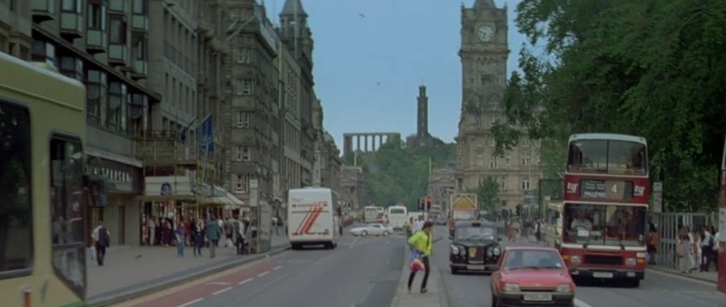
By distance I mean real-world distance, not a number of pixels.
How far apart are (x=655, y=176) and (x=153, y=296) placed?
29.6 m

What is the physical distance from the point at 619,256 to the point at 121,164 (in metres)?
32.2

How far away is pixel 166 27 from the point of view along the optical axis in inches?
2962

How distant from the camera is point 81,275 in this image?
1188cm

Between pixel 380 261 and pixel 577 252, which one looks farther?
pixel 380 261

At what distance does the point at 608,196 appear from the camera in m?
38.0

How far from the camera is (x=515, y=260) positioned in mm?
27278

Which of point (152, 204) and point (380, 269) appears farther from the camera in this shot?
point (152, 204)

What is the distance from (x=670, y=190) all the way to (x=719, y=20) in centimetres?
2973

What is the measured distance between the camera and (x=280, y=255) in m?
65.5

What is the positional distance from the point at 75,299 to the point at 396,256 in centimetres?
5199

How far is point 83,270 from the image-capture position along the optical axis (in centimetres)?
1192

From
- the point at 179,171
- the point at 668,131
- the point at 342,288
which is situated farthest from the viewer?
the point at 179,171

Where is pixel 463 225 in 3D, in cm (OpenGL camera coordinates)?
(343, -244, -4515)

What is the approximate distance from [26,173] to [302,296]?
73.9 feet

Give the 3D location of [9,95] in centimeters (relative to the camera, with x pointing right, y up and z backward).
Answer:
(-262, 43, -991)

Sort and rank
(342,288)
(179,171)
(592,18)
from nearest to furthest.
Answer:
(342,288) < (592,18) < (179,171)

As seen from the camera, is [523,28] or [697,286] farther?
[523,28]

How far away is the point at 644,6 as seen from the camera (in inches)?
1594

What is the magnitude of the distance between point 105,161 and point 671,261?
24.9 metres

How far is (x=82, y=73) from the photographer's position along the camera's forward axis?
58.6m

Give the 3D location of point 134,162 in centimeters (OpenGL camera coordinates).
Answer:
(-1135, -45, -6622)

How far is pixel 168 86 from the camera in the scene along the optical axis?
249ft
